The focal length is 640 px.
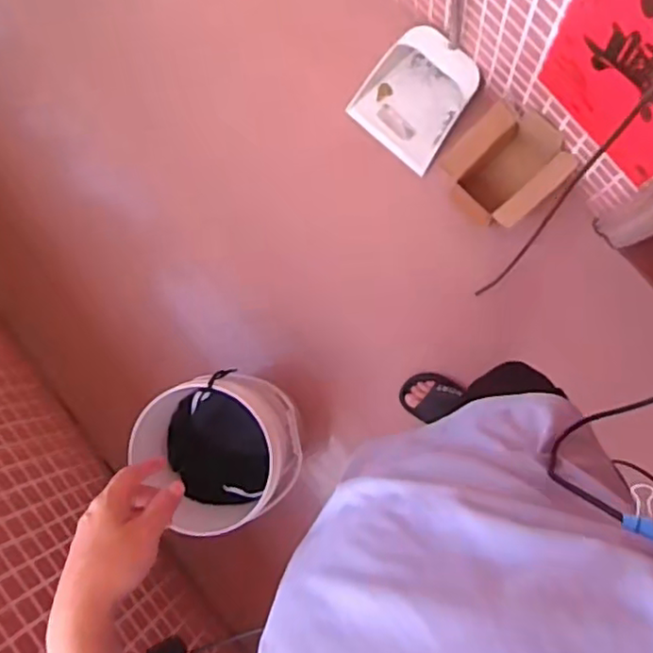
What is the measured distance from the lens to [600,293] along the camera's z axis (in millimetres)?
1424

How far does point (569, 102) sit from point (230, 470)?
103.4 cm

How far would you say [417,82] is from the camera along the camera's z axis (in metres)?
1.597

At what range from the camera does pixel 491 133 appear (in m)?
1.457

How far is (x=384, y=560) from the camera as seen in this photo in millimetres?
412

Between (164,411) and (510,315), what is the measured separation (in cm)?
86.3

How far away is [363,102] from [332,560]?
137.3 cm

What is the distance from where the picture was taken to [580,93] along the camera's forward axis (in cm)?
115.4

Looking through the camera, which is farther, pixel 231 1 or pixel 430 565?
pixel 231 1

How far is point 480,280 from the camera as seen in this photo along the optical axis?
158.6 centimetres

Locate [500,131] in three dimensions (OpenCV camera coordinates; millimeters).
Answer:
(394, -441, 1451)

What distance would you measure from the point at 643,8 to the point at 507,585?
31.64 inches

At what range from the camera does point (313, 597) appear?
0.429 meters

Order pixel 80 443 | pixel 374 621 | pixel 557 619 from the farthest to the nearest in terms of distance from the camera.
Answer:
1. pixel 80 443
2. pixel 374 621
3. pixel 557 619

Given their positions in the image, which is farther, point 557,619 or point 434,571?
point 434,571

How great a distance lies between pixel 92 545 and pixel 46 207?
1.794 meters

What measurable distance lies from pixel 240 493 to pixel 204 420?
19.1cm

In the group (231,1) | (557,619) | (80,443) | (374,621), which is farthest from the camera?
(231,1)

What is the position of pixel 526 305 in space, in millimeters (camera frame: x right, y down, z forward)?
(485, -52, 1557)

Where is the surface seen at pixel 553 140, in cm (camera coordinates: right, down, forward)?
(49.4, -40.6, 139.7)

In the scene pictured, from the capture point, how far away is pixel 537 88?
1.304 metres

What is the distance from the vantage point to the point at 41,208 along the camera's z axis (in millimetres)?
2051

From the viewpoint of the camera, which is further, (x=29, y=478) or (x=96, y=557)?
(x=29, y=478)
